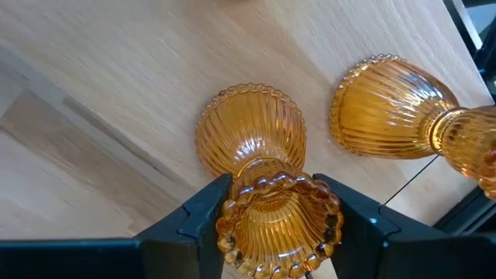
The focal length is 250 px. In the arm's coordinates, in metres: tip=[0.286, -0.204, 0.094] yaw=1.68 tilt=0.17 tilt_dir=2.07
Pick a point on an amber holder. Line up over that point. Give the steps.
Amber holder: pixel (256, 147)
Going straight down, the gripper lands at: (276, 183)
Gap right in the picture ≈ -0.006 m
Gap up in the picture ≈ 0.012 m
Picture right, in the arm's axes = (cos(yaw), sin(yaw)) = (cos(1.68), sin(1.68)) = (-0.109, 0.994)
Picture up, in the arm's axes = (-sin(yaw), cos(yaw)) = (-0.994, -0.109)
Move = gap right * picture right + gap up * picture up = -0.006 * (-0.109, 0.994) + 0.012 * (-0.994, -0.109) = (-0.011, -0.007) m
Target = tip + move = (0.286, -0.204) + (-0.011, -0.007) = (0.275, -0.211) m
Distance to move = sqrt((-0.011)^2 + (-0.007)^2) = 0.013 m
Lined up before the move (within 0.02 m)? 0.013 < 0.02, so yes
